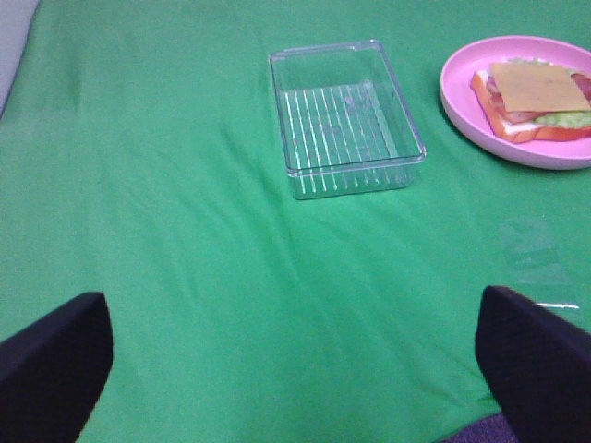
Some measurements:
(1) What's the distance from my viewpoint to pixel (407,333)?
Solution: 36.7 cm
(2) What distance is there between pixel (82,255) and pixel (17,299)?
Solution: 6.3 cm
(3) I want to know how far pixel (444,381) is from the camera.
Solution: 34.4 cm
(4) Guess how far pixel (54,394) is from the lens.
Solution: 9.4 cm
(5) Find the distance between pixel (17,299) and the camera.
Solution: 40.0 cm
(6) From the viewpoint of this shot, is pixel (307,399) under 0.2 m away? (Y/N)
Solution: N
